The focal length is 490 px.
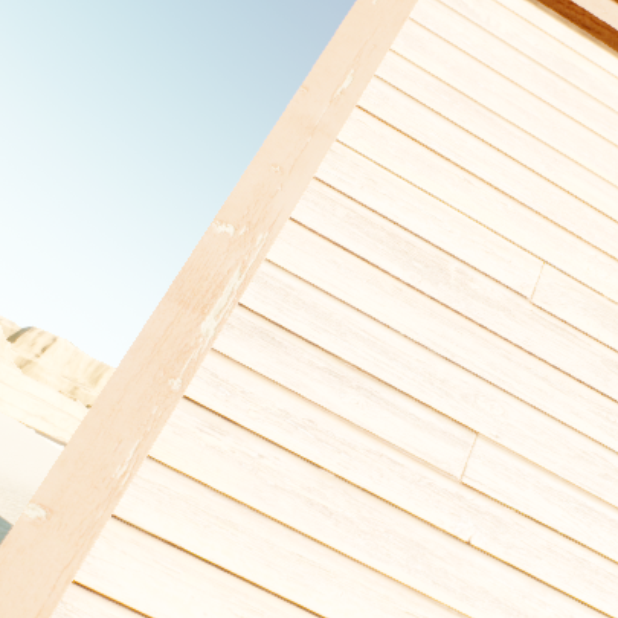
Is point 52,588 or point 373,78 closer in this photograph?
point 52,588

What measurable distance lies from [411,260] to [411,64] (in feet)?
2.52

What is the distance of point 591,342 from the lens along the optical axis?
5.25ft

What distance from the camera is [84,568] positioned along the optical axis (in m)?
1.10

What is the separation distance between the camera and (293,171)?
5.16 feet

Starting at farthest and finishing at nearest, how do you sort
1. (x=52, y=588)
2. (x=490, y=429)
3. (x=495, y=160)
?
(x=495, y=160) → (x=490, y=429) → (x=52, y=588)

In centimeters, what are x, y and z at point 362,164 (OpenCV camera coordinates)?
(18, -46, 166)

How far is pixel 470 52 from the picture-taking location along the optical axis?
6.36 feet

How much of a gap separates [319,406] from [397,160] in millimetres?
881

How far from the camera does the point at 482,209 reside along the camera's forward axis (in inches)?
66.9

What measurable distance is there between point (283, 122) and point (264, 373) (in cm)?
81

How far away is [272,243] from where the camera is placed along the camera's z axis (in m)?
1.47

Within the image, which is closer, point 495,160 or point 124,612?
point 124,612

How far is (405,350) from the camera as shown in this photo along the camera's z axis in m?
1.46

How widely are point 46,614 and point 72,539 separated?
0.16 metres

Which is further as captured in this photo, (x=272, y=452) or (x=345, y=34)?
(x=345, y=34)

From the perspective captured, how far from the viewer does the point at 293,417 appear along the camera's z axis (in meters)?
1.32

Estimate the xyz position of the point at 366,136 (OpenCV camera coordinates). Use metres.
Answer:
(0.20, -0.56, 1.71)

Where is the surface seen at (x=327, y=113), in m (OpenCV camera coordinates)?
(0.06, -0.62, 1.67)

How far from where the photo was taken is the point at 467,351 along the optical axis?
4.92ft

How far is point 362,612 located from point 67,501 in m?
0.78

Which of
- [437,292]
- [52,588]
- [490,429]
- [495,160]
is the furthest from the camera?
[495,160]

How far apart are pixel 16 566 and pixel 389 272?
125cm
